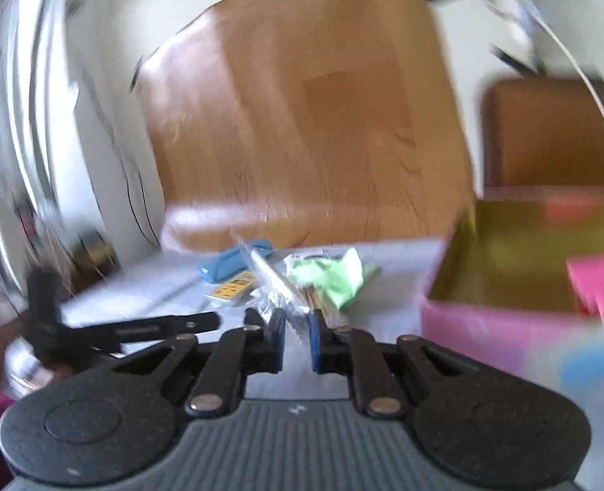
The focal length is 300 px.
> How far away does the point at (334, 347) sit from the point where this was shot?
Looks like 90 mm.
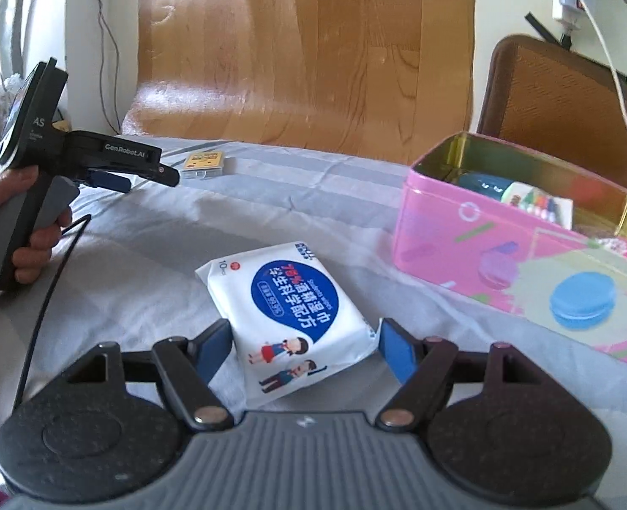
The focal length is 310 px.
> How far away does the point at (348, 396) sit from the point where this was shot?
Looks like 132 mm.
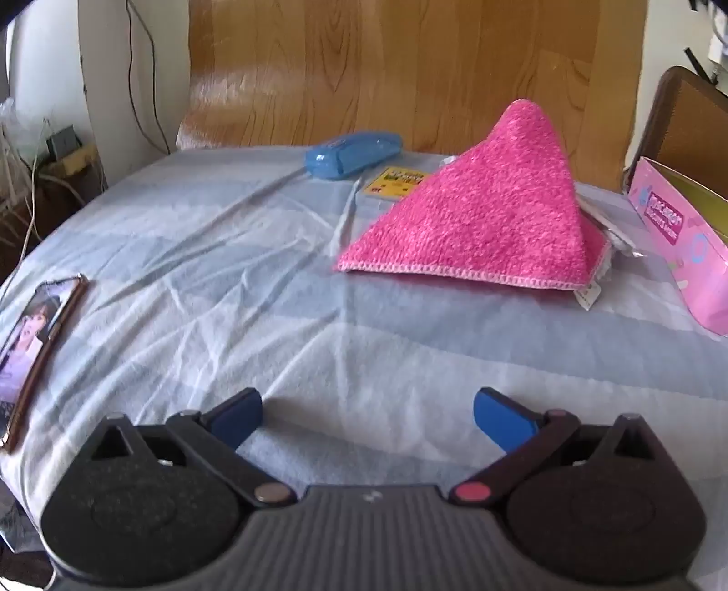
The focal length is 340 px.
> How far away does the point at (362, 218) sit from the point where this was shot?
Looks like 262 mm.
